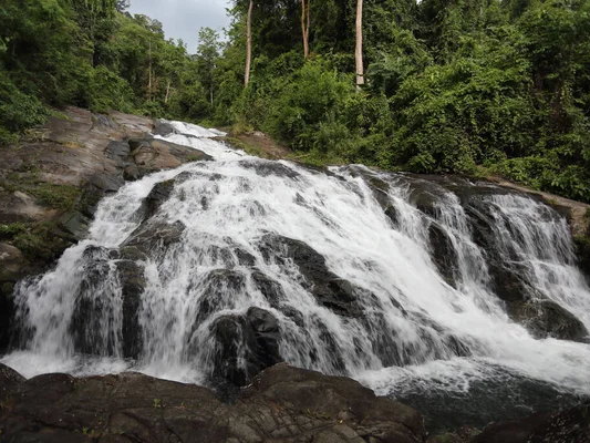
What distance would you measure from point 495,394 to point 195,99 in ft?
117

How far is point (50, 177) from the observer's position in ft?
31.1

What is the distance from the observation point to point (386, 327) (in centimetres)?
624

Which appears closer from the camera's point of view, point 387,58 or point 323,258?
point 323,258

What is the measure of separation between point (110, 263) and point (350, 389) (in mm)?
4659

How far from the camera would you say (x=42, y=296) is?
6390 mm

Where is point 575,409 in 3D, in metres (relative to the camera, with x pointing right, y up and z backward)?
(2.46, -1.65, -3.16)

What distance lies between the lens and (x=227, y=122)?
28.4 meters

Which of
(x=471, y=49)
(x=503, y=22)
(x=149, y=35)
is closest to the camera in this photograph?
(x=471, y=49)

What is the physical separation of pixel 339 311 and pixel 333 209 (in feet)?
13.2

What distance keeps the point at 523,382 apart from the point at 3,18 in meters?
15.1

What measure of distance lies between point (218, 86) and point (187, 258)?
3042cm

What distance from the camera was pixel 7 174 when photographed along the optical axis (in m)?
9.04

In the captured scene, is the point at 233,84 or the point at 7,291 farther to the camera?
the point at 233,84

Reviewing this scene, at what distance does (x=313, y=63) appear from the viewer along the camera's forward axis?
68.1 feet

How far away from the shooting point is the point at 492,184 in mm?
11025

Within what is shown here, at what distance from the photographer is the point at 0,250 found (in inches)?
267

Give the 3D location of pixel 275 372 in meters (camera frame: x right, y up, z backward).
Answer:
(-0.25, -1.95, -4.76)

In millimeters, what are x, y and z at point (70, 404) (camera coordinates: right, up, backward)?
(-2297, -1875, -3828)

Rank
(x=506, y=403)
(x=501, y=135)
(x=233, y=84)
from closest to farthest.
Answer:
(x=506, y=403)
(x=501, y=135)
(x=233, y=84)

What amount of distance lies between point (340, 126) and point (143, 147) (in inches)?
305

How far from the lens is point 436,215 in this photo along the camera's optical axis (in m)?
9.50

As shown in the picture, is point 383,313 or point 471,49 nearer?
point 383,313
